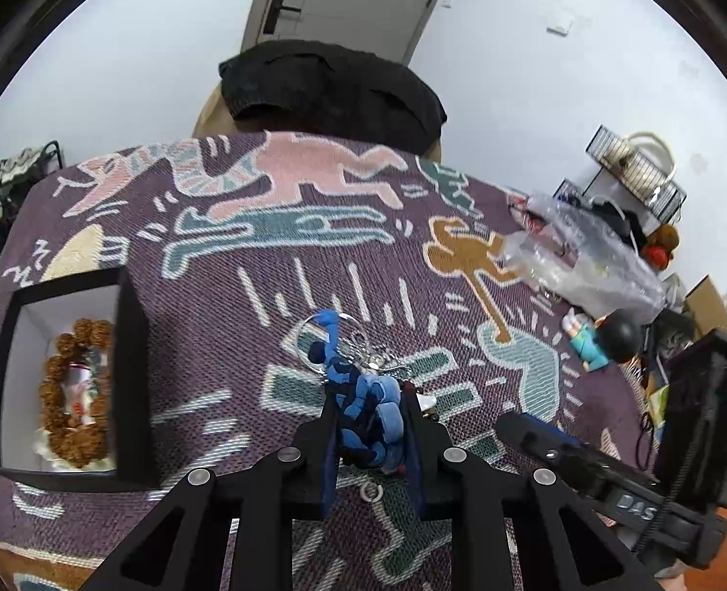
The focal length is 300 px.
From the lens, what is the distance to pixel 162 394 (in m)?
0.15

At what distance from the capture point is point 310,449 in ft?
0.26

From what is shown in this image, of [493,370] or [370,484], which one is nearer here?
[370,484]

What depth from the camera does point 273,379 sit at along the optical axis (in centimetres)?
17.9

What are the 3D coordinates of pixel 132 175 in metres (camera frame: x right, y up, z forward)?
(-0.282, 0.155, 0.262)

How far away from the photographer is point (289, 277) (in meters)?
0.24

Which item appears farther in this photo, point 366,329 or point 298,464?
point 366,329

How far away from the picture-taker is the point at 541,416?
8.47 inches

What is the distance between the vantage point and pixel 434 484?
67mm

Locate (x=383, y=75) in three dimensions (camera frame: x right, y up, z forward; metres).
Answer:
(0.038, 0.461, 0.501)

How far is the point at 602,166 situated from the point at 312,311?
798 mm

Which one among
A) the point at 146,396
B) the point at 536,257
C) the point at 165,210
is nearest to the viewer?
the point at 146,396

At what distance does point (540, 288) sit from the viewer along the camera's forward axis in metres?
0.35

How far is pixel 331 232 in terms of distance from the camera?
289 mm

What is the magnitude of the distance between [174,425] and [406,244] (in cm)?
26.7

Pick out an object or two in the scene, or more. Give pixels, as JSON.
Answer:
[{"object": "crumpled clear plastic bag", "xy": [585, 254]}]

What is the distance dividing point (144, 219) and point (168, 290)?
0.354 ft

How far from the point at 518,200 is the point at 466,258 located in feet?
1.04
